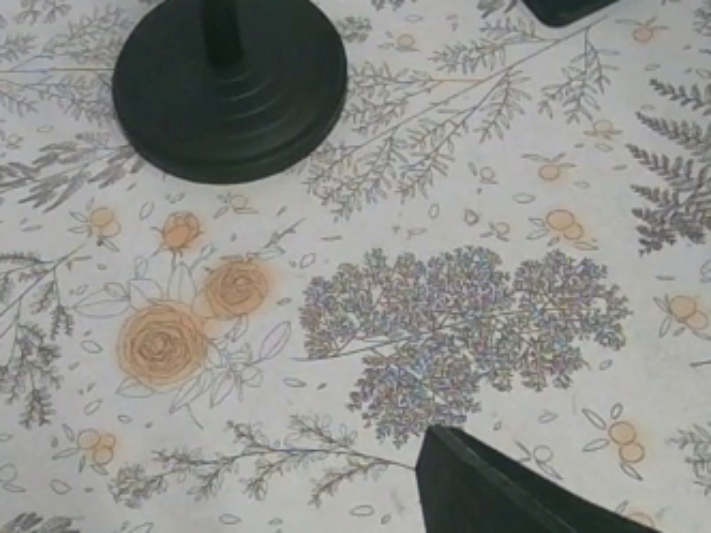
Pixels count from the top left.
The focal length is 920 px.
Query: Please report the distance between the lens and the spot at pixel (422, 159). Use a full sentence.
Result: From the lens, the spot at pixel (422, 159) is about 433 mm away.
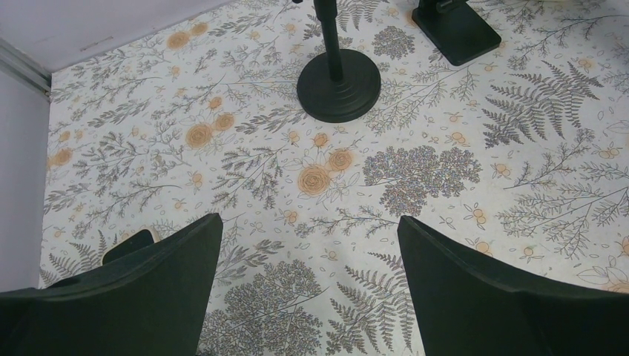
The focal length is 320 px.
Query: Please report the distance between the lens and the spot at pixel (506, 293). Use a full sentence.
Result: From the lens, the spot at pixel (506, 293) is about 66 mm away.
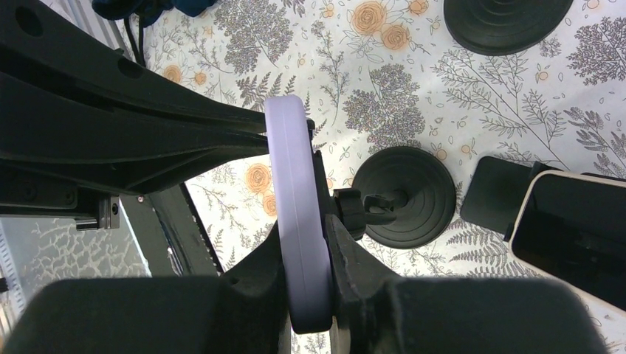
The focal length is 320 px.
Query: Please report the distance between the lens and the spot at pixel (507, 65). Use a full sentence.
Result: From the lens, the spot at pixel (507, 65) is about 316 mm away.
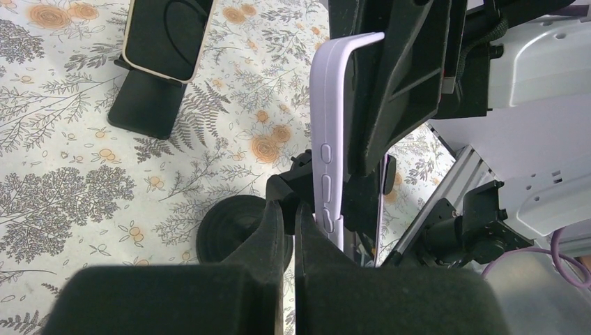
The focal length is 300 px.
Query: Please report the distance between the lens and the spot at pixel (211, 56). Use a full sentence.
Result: From the lens, the spot at pixel (211, 56) is about 458 mm away.
